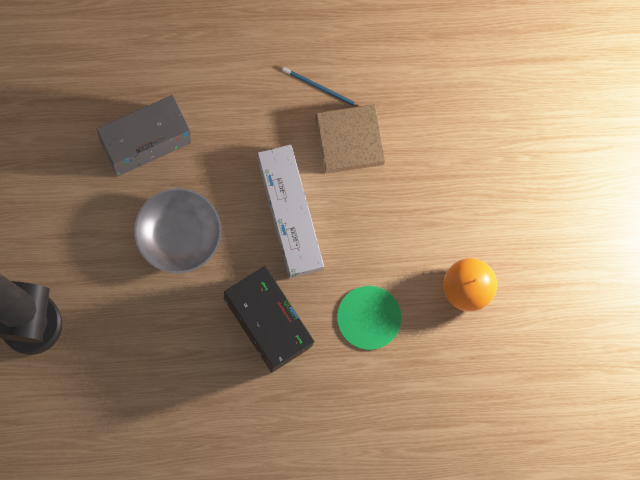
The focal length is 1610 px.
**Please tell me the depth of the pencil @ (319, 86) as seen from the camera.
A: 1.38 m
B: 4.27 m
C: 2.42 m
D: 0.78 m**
C

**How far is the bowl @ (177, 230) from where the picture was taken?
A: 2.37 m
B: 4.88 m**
A

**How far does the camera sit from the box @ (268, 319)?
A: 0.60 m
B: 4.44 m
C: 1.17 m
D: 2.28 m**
D

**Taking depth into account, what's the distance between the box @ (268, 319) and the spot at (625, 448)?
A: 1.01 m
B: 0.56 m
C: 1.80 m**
B

